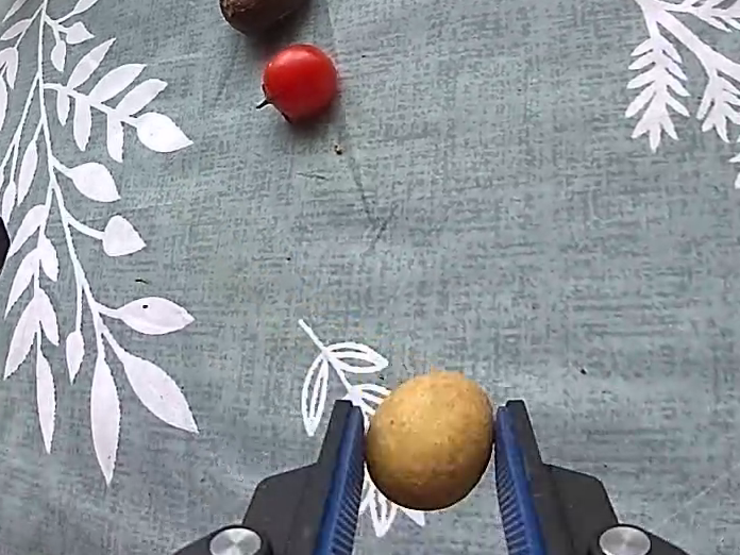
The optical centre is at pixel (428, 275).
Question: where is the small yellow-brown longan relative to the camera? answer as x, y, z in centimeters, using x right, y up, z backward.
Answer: [0.1, -3.2, -11.7]

